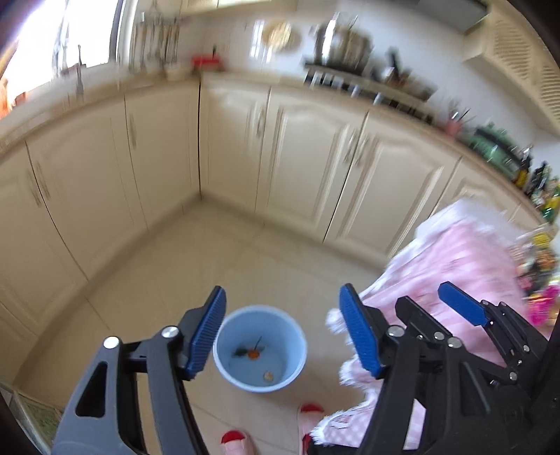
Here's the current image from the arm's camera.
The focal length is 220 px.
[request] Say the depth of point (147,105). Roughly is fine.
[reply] Measured from the camera, point (147,105) is 63 cm away.
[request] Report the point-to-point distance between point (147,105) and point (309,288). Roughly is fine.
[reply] The real-world distance between point (147,105) and point (309,288) is approximately 108 cm.
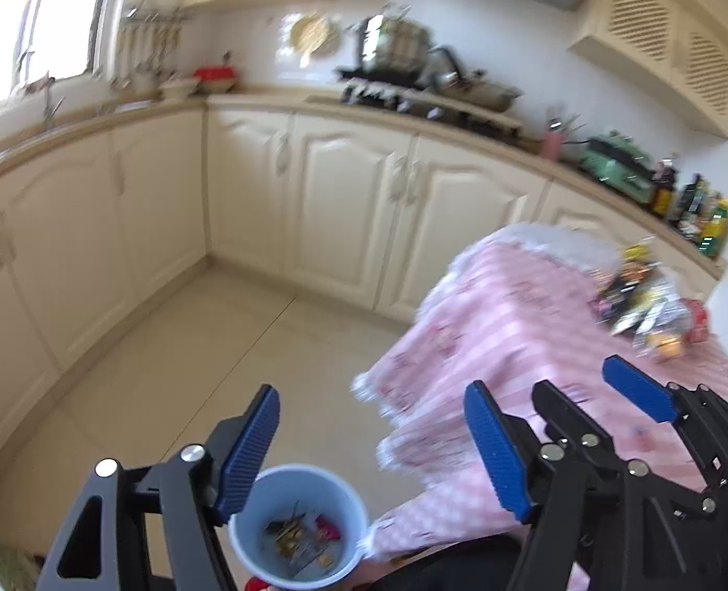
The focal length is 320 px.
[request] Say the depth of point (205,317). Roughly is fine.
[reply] Measured from the camera, point (205,317) is 114 cm away.
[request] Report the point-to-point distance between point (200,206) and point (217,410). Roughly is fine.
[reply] The real-world distance between point (200,206) and point (217,410) is approximately 82 cm.
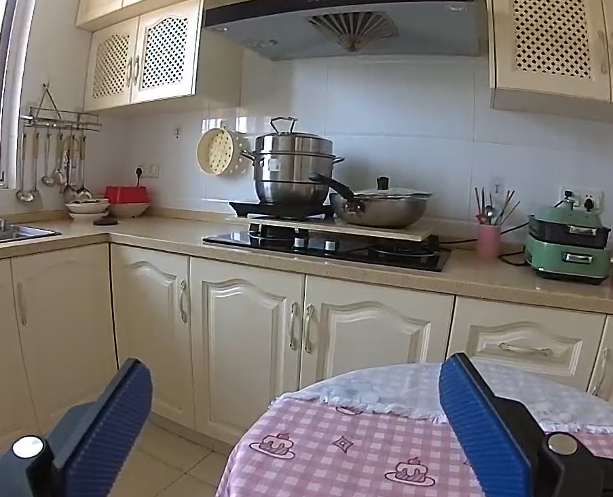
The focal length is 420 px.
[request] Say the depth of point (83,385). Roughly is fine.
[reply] Measured from the camera, point (83,385) is 136 cm away.
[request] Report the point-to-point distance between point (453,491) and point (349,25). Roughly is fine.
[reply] The real-world distance between point (453,491) and point (349,25) is approximately 132 cm.
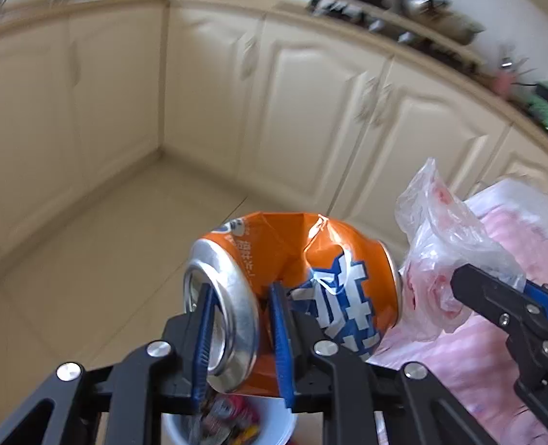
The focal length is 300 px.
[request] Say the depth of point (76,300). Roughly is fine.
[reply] Measured from the camera, point (76,300) is 75 cm away.
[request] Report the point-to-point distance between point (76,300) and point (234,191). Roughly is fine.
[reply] The real-world distance between point (76,300) and point (234,191) is approximately 78 cm.
